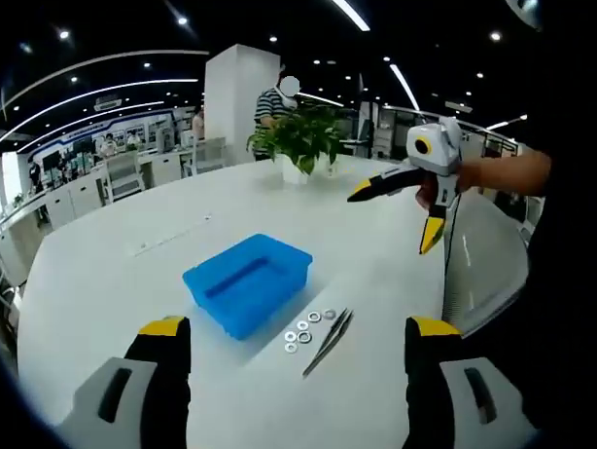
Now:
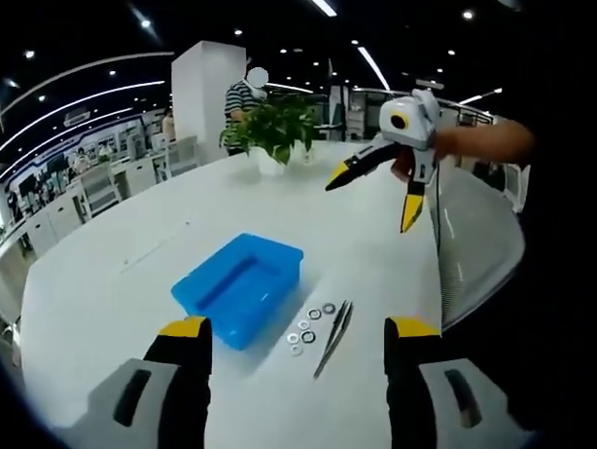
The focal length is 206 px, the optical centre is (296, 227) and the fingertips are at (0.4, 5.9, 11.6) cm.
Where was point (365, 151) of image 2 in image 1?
[390, 172]
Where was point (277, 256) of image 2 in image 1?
[287, 258]
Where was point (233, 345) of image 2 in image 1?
[233, 335]
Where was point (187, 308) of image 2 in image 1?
[195, 294]
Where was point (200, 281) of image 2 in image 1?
[212, 272]
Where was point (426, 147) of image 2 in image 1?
[448, 173]
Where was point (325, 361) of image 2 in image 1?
[318, 362]
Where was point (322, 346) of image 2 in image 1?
[316, 347]
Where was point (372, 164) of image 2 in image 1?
[397, 185]
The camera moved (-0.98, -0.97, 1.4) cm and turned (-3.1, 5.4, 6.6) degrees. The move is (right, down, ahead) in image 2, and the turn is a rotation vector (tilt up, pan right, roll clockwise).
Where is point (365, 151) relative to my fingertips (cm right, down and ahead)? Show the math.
Match in image 1: (390, 172)
Lens distortion: too large to triangulate
Estimated depth ≈ 27.3 cm
Right of the camera ≈ 9.9 cm
Down from the camera ≈ -11.0 cm
Offset = (right, down, depth) − fingertips = (9.9, -11.0, 27.3) − (0.4, 5.9, 11.6) = (9.5, -16.9, 15.7) cm
Between the fingers? no
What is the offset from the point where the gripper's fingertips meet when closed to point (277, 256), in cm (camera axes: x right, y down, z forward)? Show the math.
Match in image 1: (287, 258)
Lens distortion: small
Corrected for the turn = (287, 258) rotated by (3.1, -5.4, -6.6) degrees = (271, 249)
Parallax in y = 249 − 256 = -7 px, too small to triangulate
Estimated depth ≈ 32.7 cm
Right of the camera ≈ -3.1 cm
Down from the camera ≈ 4.8 cm
Offset = (right, down, depth) − fingertips = (-3.1, 4.8, 32.7) − (0.4, 5.9, 11.6) = (-3.5, -1.1, 21.1) cm
Between the fingers? no
